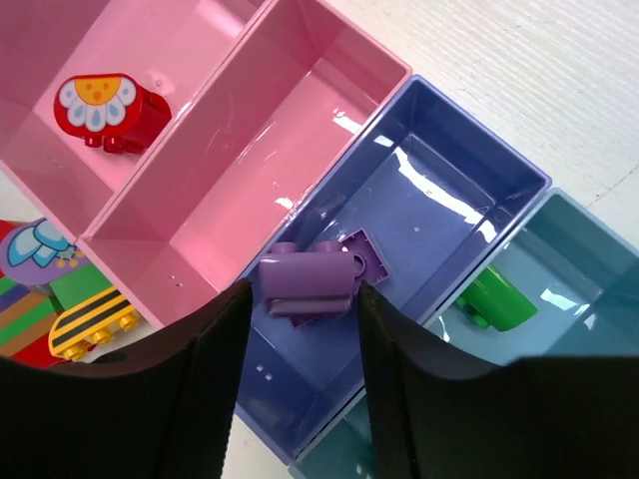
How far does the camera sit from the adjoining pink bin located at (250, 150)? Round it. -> Its depth is about 0.25 meters.
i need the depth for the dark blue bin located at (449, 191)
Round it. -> It's roughly 0.23 meters from the lens.
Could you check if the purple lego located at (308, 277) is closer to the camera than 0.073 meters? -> No.
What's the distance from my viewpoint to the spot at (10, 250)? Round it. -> 0.22 meters from the camera.
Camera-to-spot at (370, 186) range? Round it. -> Close to 0.24 meters.
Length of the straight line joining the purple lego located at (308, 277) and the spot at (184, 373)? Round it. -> Looks like 0.08 meters.
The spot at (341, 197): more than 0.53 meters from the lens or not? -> No.
